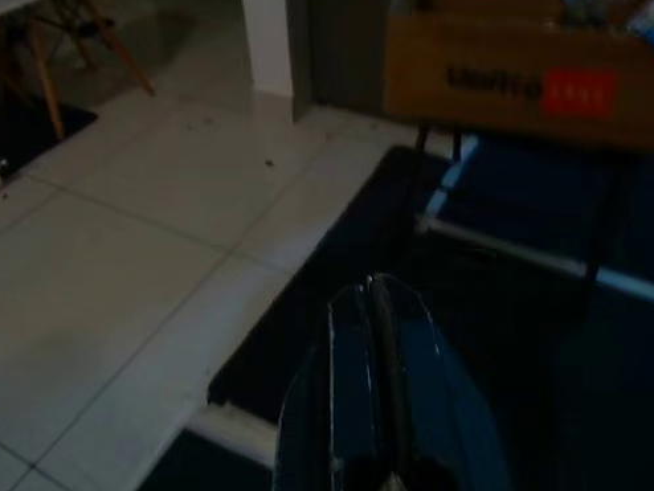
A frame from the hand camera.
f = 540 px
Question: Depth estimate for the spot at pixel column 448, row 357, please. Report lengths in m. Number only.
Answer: 0.080

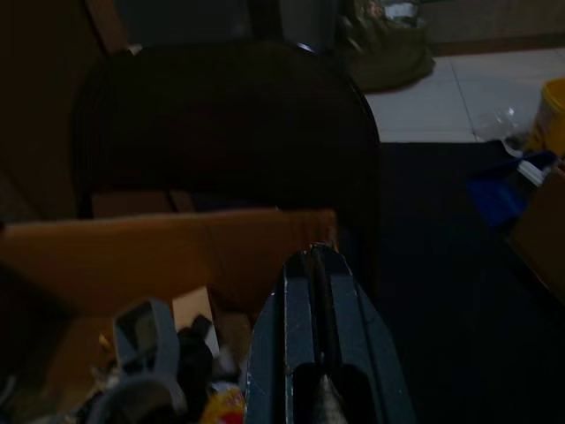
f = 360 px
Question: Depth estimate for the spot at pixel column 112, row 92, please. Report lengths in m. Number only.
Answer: 0.443

